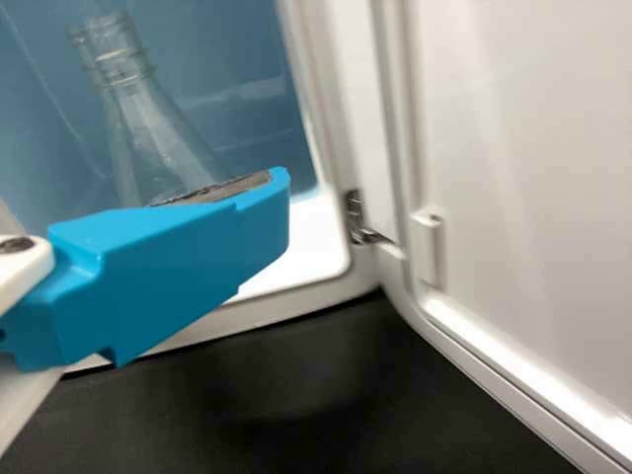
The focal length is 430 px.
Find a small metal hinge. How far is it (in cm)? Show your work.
Pixel: (362, 236)
Edges: (345, 199), (372, 243)
Size in the image = √((372 - 345)² + (243 - 199)²) = 52 px
True size ≈ 2.8 cm
Distance from the camera = focal length · true size / size in the image = 430 · 2.8 / 52 = 23.2 cm
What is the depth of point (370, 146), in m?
0.19
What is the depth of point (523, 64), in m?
0.11
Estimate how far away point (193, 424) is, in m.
0.23
